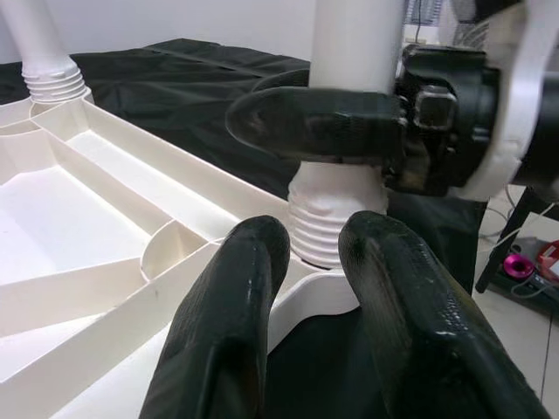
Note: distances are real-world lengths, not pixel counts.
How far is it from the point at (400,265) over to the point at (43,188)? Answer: around 0.295 metres
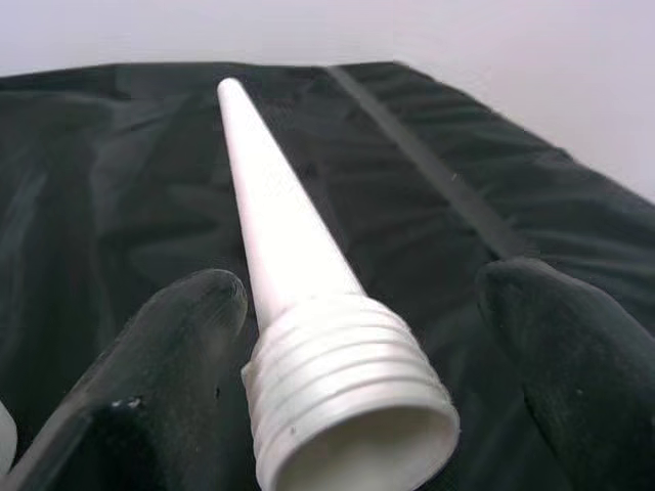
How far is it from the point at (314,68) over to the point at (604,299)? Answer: around 0.467 metres
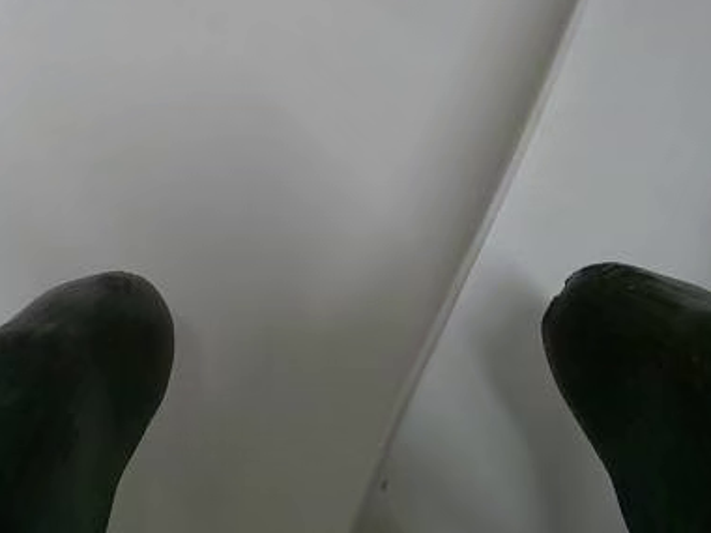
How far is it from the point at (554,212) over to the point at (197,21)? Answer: around 0.088 metres
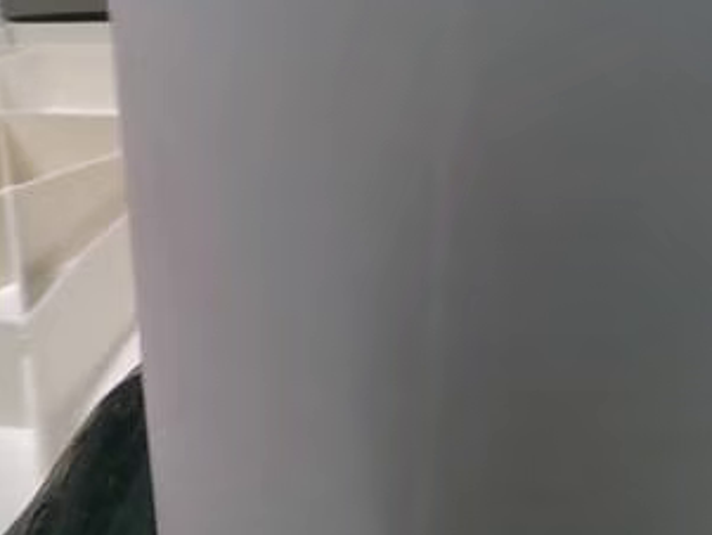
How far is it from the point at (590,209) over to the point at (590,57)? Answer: around 0.008 metres
